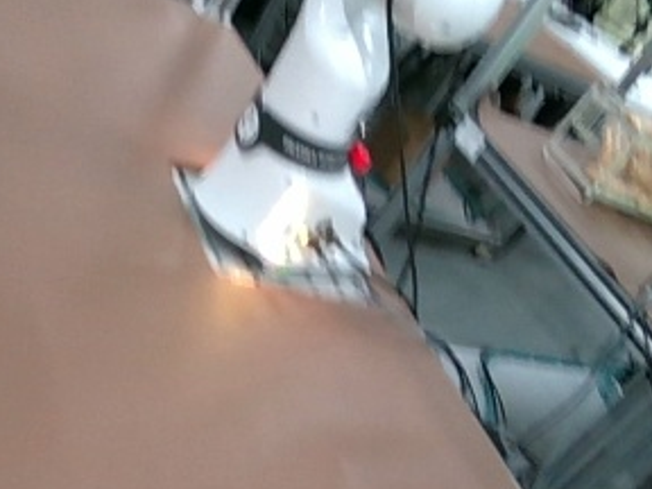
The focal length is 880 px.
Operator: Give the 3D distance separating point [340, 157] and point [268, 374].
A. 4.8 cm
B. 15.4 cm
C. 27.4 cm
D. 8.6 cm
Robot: C. 27.4 cm
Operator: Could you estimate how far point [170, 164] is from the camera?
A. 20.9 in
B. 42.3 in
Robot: B. 42.3 in
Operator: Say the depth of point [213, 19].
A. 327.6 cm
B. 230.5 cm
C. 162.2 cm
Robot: C. 162.2 cm
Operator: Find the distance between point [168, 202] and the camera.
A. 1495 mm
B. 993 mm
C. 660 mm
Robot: B. 993 mm
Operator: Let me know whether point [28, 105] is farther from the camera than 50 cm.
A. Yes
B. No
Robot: A. Yes
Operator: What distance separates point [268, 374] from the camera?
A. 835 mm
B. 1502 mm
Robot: A. 835 mm
